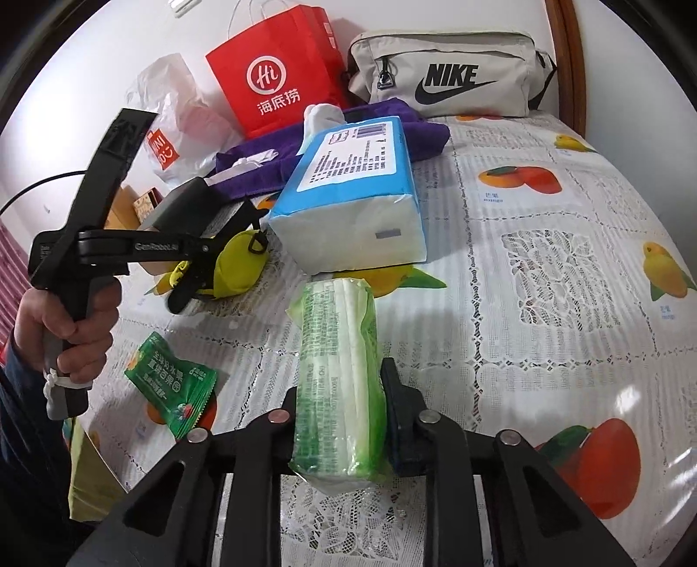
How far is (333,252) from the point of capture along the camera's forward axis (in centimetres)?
17.0

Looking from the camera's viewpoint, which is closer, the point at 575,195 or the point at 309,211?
the point at 309,211

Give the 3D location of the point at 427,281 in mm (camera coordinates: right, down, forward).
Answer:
(44, -9, 159)

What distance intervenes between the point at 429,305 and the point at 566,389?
9.0cm

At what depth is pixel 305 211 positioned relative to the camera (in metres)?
0.146

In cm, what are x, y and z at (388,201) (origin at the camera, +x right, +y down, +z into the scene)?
(1.8, -5.1, 13.5)

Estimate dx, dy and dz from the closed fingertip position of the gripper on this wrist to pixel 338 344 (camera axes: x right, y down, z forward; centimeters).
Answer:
(-0.6, -2.0, -4.0)

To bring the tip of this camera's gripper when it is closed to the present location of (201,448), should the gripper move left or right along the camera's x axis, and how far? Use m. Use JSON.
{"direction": "left", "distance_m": 0.043}

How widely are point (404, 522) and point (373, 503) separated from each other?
17 mm

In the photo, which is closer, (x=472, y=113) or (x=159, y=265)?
(x=159, y=265)

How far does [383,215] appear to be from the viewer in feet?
0.470

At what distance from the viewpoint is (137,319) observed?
0.766 feet

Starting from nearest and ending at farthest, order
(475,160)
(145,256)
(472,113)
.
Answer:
(145,256) < (475,160) < (472,113)

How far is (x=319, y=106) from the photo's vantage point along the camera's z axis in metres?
0.296

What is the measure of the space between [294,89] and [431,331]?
1.603 ft

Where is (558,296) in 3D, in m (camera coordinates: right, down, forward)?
(0.119, 0.000, 0.124)

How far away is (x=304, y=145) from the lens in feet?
1.004

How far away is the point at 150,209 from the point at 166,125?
1.768ft

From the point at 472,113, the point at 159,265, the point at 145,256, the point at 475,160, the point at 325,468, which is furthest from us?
the point at 472,113

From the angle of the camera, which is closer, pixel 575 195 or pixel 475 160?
pixel 575 195

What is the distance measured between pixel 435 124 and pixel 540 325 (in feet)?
0.775

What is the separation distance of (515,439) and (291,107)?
556 millimetres

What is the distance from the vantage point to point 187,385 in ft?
0.510

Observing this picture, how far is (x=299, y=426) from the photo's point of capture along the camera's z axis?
0.072 metres

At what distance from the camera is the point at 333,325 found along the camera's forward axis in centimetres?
9.5

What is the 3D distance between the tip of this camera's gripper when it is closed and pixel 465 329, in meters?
0.061

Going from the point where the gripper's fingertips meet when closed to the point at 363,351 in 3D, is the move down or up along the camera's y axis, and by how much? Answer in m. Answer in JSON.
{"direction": "up", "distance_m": 0.018}
